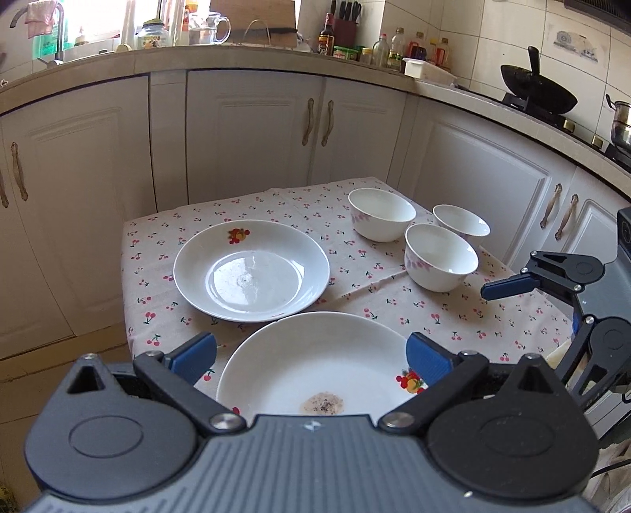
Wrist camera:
Which one is deeper in the image, pixel <454, 315> or pixel <407, 83>?

Pixel <407, 83> is the farther one.

How far off is pixel <362, 158> from whoever took this picture?

It's 95.2 centimetres away.

Has pixel <155, 216> got more than 30 centimetres of space between it and the camera?

Yes

